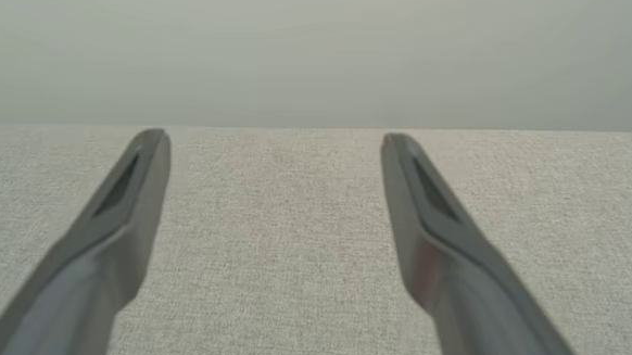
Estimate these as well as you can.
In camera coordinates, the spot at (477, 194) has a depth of 0.396 m.
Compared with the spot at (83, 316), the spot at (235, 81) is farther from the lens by 0.630 m.
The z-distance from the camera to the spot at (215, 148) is 0.453 m.
